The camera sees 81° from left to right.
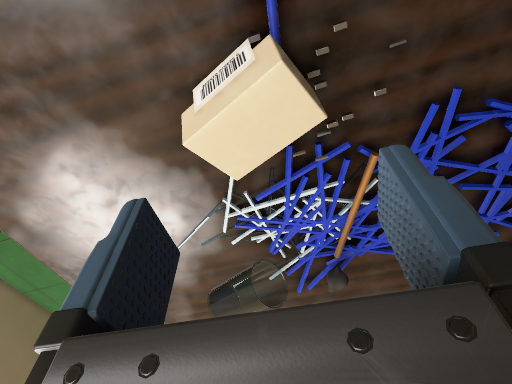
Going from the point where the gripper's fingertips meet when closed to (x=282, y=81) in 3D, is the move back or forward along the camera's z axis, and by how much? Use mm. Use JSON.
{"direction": "forward", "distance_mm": 121}

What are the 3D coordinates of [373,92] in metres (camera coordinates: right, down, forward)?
(0.128, -0.109, 0.327)

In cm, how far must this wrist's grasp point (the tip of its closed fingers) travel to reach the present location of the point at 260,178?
28.9

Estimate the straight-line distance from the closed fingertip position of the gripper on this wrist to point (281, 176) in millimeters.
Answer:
289

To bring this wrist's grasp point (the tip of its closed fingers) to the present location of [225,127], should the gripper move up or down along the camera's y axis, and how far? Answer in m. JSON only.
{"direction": "up", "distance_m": 0.067}

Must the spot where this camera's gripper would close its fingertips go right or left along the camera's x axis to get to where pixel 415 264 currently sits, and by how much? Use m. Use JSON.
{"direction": "right", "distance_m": 0.047}

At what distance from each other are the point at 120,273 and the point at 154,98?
28.9 cm

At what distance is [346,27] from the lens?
285mm

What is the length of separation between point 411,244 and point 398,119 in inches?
12.29

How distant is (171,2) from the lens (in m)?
0.287

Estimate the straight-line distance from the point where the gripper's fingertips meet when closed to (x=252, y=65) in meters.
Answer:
0.178

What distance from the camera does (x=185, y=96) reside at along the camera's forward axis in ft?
1.131

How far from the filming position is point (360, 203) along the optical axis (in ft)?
1.389

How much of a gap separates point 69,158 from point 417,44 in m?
0.436

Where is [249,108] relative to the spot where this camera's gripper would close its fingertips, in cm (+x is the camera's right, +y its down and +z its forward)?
(-1.0, -8.1, 13.6)

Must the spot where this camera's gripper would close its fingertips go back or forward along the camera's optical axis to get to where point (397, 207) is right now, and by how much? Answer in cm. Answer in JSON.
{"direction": "back", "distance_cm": 2.8}

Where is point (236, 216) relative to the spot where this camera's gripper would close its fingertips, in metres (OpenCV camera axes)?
(-0.034, 0.031, 0.333)

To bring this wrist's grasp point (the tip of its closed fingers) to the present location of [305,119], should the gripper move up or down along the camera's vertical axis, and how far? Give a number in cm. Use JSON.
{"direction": "up", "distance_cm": 7.6}

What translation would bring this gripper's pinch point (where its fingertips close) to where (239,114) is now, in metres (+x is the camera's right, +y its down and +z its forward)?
(-0.019, -0.077, 0.139)

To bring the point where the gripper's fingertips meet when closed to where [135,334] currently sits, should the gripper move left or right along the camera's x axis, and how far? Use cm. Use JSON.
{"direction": "left", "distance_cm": 3.2}
